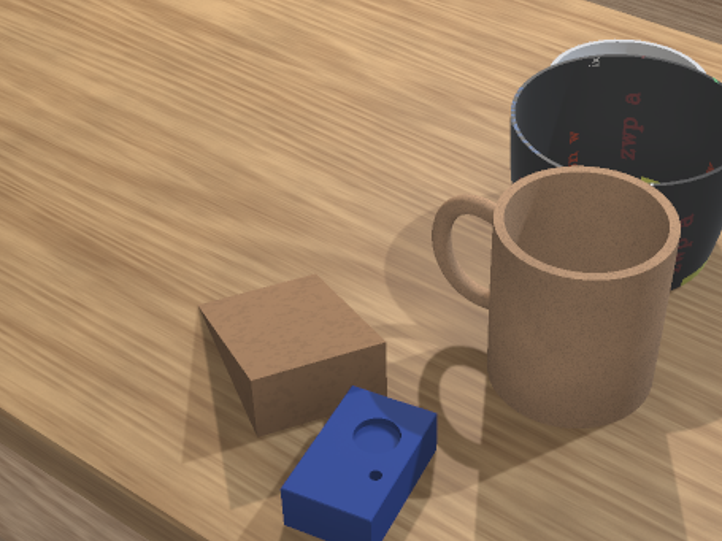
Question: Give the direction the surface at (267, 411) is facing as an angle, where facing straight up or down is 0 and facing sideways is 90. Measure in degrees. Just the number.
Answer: 90

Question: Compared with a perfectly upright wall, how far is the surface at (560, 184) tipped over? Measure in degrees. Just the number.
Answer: 0

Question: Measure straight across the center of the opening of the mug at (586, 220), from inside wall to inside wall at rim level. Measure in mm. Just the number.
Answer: 76

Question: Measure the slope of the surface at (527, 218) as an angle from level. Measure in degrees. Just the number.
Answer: 90

